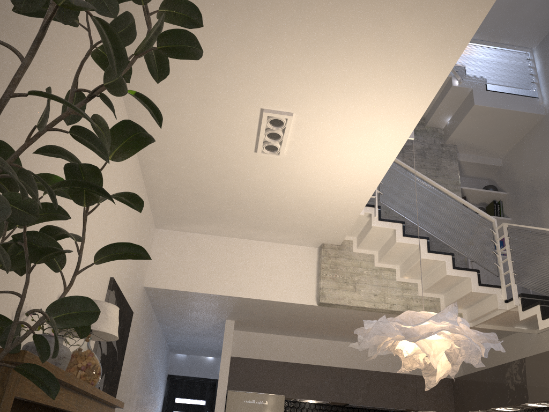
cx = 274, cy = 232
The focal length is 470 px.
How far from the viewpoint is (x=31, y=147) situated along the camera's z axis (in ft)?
7.94

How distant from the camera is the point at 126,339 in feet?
17.2

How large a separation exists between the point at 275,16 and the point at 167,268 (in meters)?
3.84

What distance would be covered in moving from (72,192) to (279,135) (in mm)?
2854

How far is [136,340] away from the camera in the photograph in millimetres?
5976

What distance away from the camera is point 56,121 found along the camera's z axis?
1388 millimetres

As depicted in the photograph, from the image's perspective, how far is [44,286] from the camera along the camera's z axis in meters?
2.81

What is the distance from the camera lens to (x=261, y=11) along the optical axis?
3.12 meters

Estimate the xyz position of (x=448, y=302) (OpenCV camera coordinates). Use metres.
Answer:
(2.24, 0.91, 6.10)

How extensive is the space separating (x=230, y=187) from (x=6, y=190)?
384 cm

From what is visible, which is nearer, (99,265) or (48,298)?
(48,298)

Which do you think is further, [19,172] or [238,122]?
[238,122]

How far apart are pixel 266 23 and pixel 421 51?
1.10 meters

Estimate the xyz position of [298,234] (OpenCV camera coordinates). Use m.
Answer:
(0.31, 0.03, 6.20)

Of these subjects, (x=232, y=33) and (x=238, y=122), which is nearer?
(x=232, y=33)

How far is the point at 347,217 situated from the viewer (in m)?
5.67

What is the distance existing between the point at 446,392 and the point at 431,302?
6.97 feet

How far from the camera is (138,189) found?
5.02m

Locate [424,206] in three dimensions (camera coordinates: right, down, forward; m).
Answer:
(1.83, -0.31, 5.76)

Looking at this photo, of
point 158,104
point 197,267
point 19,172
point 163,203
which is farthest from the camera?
point 197,267

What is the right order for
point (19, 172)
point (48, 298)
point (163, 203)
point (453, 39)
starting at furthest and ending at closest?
point (163, 203)
point (453, 39)
point (48, 298)
point (19, 172)

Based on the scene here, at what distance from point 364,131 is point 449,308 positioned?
1755mm

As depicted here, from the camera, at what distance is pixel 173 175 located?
201 inches
